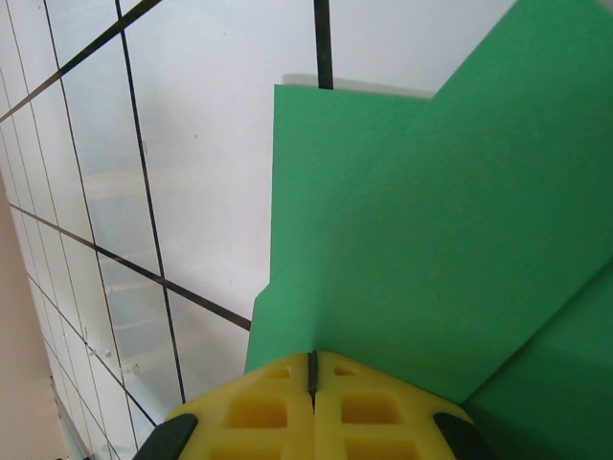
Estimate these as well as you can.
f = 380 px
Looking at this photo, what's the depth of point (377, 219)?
7.1 cm
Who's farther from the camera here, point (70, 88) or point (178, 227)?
Point (70, 88)
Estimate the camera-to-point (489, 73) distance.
5.2 cm
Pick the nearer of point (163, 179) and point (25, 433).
Point (163, 179)
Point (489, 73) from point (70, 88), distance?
21.9 cm
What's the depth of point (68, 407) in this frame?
52.8 cm
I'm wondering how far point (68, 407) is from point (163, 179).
54.9 cm
